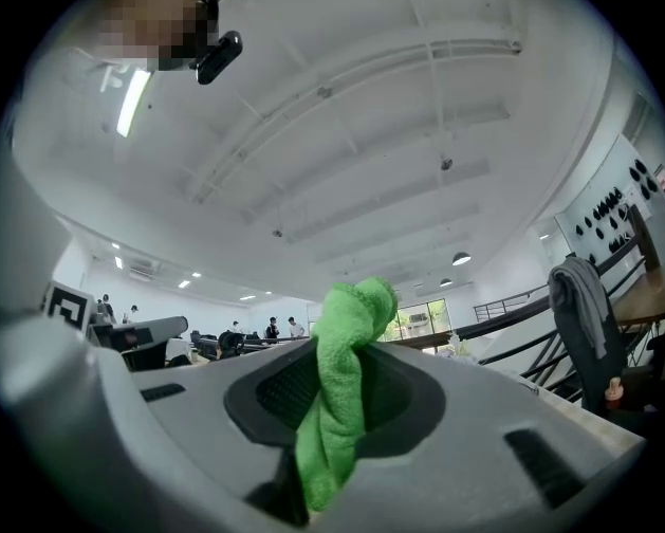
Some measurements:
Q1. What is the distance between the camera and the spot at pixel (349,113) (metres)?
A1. around 1.608m

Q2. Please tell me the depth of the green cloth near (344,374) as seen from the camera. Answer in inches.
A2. around 3.4in

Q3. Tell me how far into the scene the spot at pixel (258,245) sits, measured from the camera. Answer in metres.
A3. around 3.764m

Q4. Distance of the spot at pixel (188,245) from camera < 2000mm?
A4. no

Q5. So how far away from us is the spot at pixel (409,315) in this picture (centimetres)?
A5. around 555.1cm

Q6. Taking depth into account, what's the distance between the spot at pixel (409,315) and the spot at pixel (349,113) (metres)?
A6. around 6.185m

